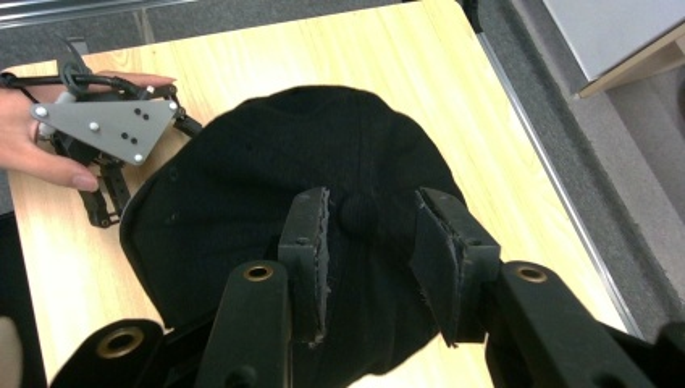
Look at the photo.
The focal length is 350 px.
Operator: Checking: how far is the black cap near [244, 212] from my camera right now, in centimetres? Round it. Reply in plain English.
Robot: The distance from the camera to the black cap near [244, 212] is 16 centimetres.
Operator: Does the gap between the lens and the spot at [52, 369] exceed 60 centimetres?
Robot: No.
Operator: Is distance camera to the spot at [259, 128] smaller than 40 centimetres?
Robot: Yes.
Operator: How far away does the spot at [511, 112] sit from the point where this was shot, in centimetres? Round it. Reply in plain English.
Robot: The spot at [511, 112] sits 49 centimetres from the camera.
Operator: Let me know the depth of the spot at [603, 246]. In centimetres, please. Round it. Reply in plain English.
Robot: Along the camera's viewing axis, the spot at [603, 246] is 118 centimetres out.
